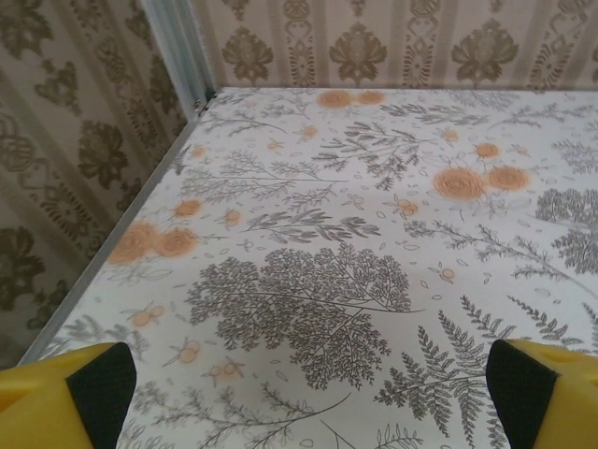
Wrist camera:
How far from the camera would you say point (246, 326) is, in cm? Estimated at 24.2 cm.
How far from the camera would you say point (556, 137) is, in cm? Estimated at 33.3 cm.
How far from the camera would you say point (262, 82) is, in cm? Estimated at 48.7 cm.
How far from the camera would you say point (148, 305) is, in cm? Estimated at 26.2 cm.
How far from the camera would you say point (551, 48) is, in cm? Estimated at 38.3 cm.
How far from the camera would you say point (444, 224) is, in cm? Estimated at 28.1 cm.
